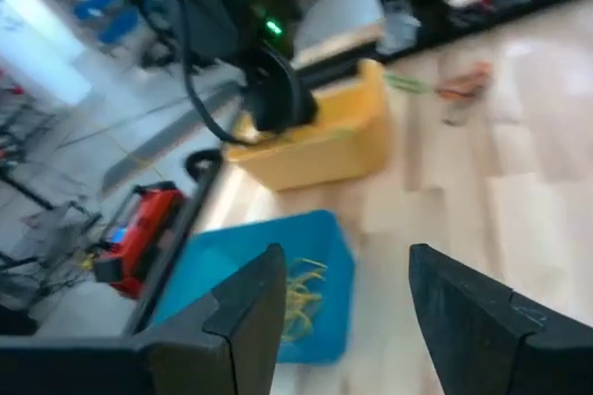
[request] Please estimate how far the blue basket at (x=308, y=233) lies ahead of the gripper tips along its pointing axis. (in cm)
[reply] about 24.2 cm
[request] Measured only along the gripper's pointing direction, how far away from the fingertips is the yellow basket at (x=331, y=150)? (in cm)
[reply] about 30.8 cm
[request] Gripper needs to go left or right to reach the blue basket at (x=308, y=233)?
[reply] left
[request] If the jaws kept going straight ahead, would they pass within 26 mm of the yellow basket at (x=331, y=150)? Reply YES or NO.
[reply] NO
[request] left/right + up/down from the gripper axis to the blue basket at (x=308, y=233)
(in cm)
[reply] left: 1.8 cm, down: 10.8 cm
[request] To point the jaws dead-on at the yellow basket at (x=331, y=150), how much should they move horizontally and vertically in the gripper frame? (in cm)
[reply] right: 0.6 cm, down: 3.9 cm
